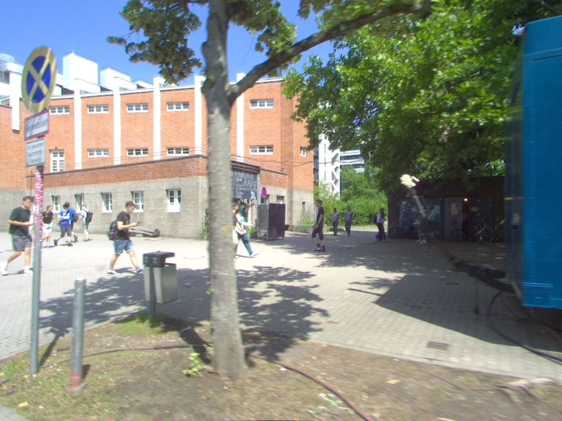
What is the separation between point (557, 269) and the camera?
315 centimetres

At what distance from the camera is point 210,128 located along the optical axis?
2.92m

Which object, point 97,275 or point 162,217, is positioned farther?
point 162,217

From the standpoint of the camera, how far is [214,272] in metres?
8.46

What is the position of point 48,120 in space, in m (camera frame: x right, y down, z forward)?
(-2.16, -0.81, 3.17)

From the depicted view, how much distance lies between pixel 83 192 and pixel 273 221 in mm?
13733

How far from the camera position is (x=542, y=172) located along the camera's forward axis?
10.6 ft

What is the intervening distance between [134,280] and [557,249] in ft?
24.8

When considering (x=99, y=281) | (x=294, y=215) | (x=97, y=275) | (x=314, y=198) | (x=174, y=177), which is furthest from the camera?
(x=314, y=198)

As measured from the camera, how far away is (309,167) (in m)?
27.8

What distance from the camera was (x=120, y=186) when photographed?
20.7 meters

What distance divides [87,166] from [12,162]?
5.06 meters

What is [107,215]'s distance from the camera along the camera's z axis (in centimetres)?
2133

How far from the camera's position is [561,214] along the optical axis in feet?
10.3

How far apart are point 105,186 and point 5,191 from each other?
10.1m

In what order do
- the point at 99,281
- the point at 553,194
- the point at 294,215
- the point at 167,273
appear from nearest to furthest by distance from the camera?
the point at 553,194 → the point at 167,273 → the point at 99,281 → the point at 294,215

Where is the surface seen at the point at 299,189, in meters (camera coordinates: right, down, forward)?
(1.35, -1.49, 26.14)

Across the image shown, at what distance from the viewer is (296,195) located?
2574cm

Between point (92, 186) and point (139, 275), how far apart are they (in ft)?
54.9

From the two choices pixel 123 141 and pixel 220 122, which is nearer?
pixel 220 122

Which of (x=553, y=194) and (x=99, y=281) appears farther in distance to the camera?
(x=99, y=281)

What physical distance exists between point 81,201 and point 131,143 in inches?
235

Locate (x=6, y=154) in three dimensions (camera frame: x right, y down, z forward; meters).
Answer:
(-20.46, -3.98, 25.30)
